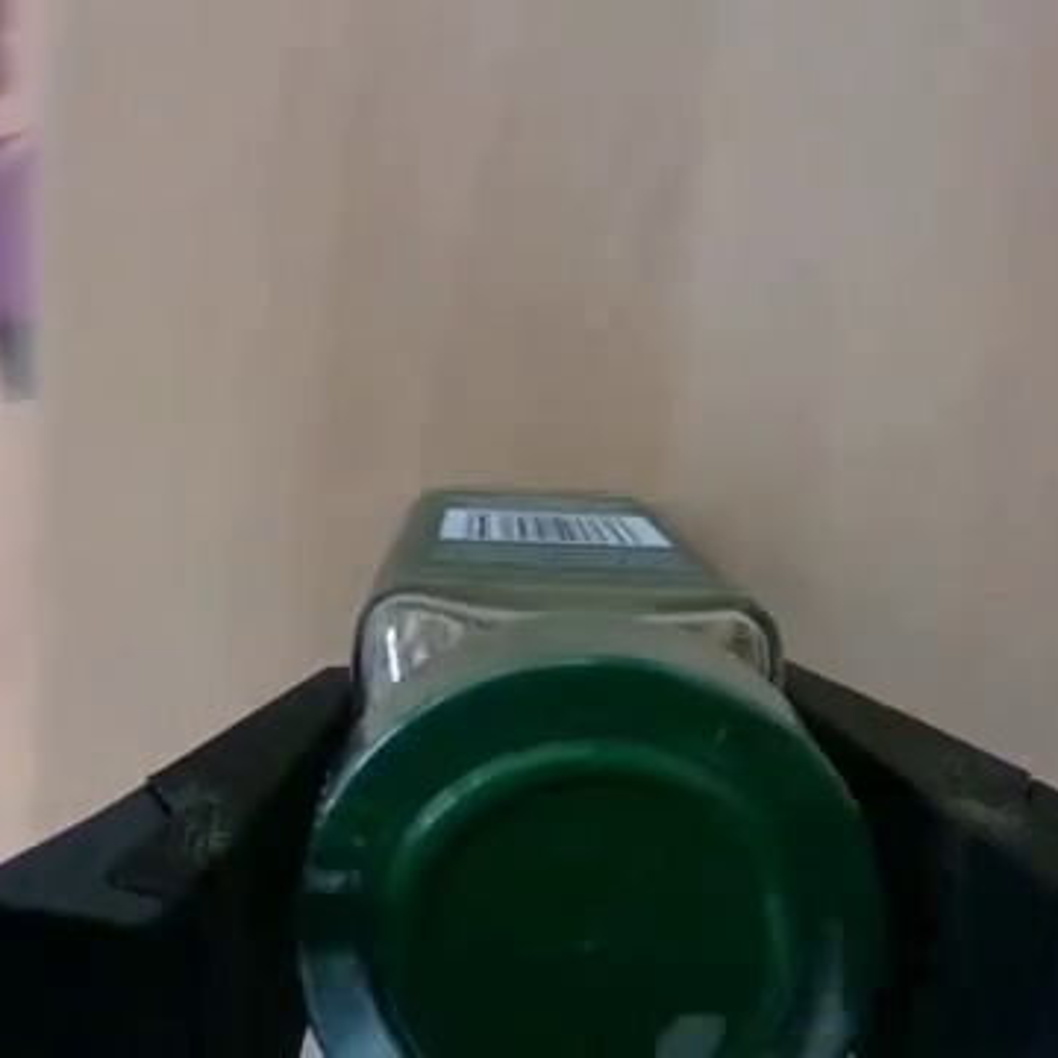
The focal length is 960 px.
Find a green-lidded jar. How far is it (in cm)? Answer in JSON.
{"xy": [595, 886], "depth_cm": 6.7}
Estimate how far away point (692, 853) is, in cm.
6.7
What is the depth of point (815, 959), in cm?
6.7
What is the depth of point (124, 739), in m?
0.190
